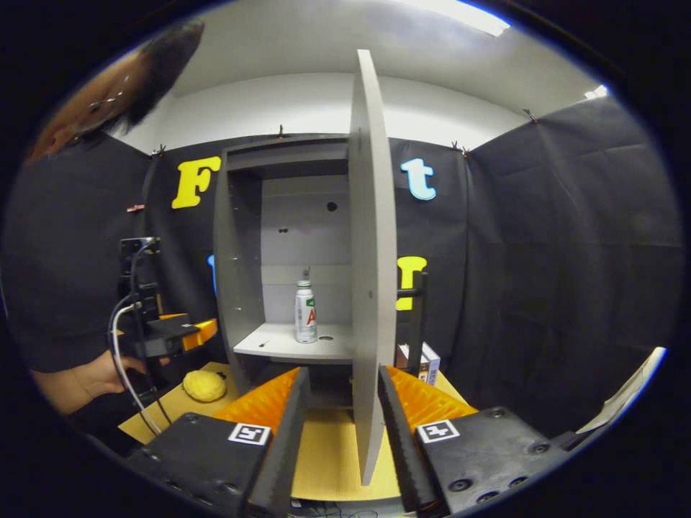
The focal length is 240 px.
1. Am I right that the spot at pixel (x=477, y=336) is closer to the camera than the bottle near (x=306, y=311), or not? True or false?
false
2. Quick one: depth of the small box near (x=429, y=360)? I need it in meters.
0.670 m.
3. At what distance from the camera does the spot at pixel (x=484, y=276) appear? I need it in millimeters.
1193 mm or so.
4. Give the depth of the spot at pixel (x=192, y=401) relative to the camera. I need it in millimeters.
I'd say 569 mm.
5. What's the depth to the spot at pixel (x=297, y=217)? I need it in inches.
It's 32.8 in away.
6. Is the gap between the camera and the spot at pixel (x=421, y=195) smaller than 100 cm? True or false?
false
